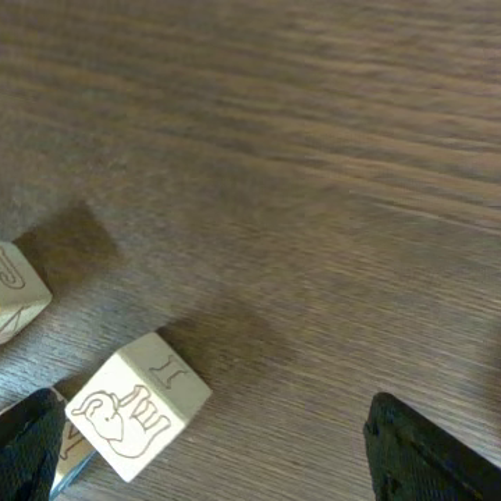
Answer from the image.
[request] Do you need to move left to be aligned with the picture block at (139,401)? Reply YES or NO.
[reply] YES
[request] Quick check: fingertips to the picture block at (139,401), along the approach axis, how far (mm)? Roughly is fine.
[reply] approximately 31 mm
